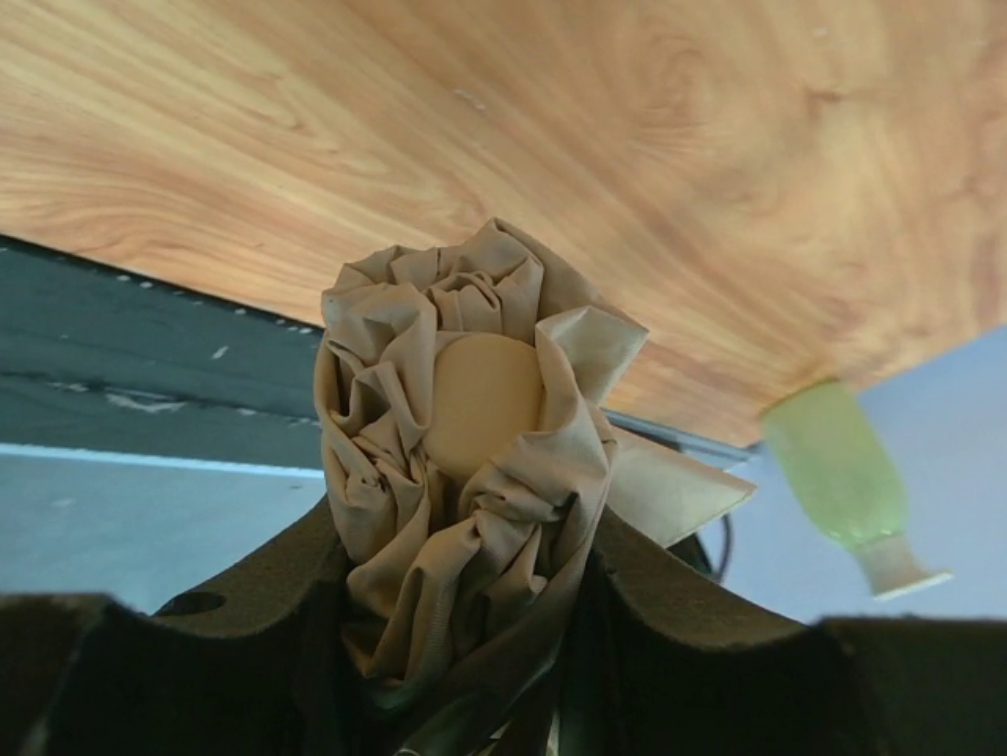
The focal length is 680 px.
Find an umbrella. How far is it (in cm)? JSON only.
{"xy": [475, 396], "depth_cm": 9.7}
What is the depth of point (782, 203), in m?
0.316
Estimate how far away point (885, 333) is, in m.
0.536
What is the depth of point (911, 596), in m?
0.684
